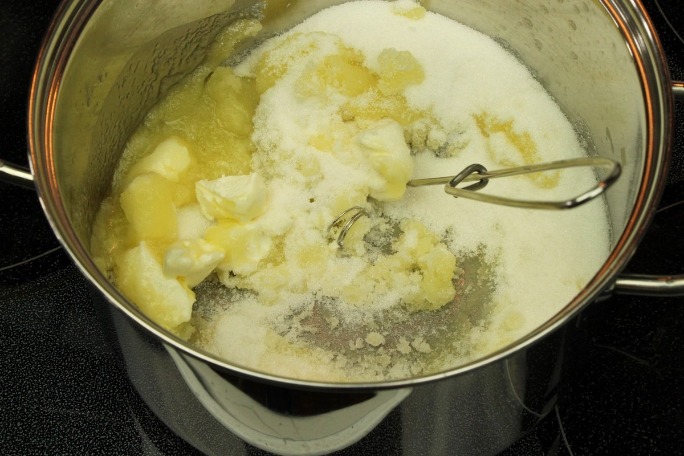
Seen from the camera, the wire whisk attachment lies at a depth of 16.8 inches.
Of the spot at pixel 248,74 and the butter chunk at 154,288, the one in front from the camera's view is the butter chunk at 154,288.
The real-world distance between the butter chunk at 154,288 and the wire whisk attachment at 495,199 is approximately 6.3 inches.
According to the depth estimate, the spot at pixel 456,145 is 20.6 inches from the camera.
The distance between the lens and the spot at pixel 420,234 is 19.7 inches.
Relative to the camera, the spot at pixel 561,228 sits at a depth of 19.8 inches.
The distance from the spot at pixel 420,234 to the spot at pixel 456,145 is 2.2 inches.
